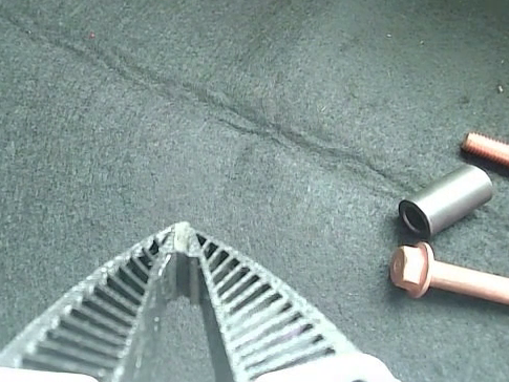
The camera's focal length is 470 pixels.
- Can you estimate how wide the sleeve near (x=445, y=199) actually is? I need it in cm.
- Around 1.6 cm across.
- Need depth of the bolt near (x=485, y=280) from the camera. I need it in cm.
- It's 17.2 cm away.
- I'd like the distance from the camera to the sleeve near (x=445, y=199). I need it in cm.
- Estimated at 18.2 cm.
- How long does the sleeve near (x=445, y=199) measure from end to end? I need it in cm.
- About 3.7 cm, I think.
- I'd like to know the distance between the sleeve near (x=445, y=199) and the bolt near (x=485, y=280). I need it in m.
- approx 0.032 m
